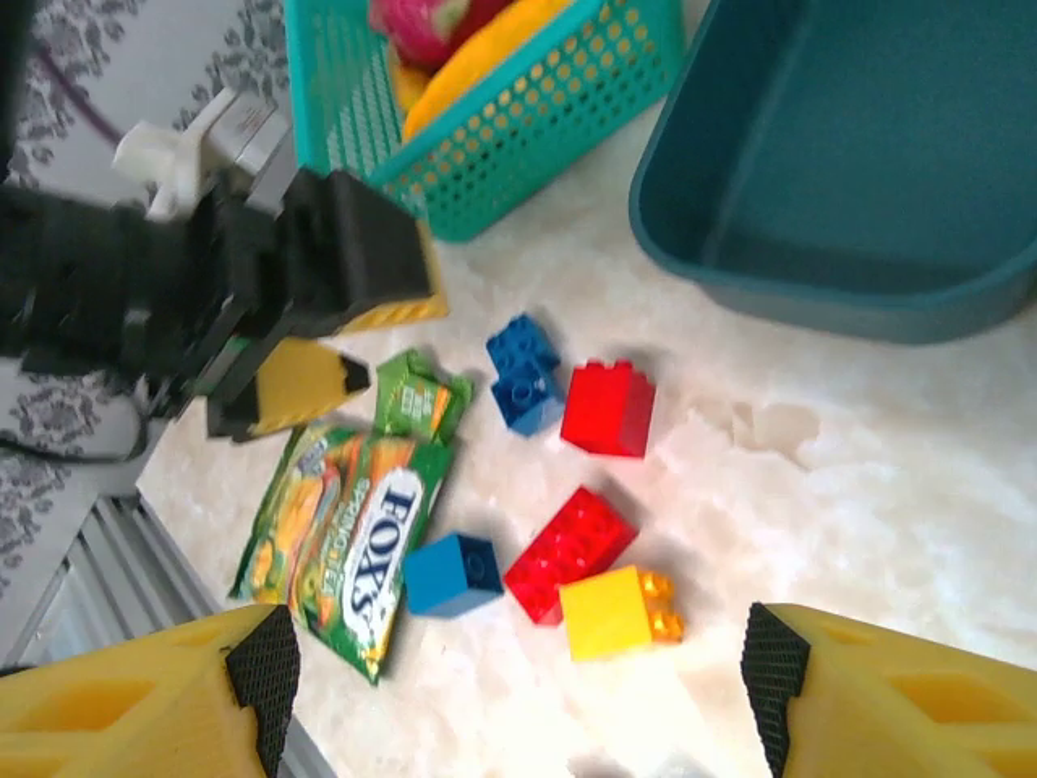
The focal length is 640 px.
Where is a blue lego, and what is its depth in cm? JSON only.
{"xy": [451, 576], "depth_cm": 32.1}
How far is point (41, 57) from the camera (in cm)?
50.1
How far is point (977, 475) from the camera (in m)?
0.24
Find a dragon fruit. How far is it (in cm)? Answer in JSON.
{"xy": [426, 31], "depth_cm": 44.6}
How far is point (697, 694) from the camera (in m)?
0.27
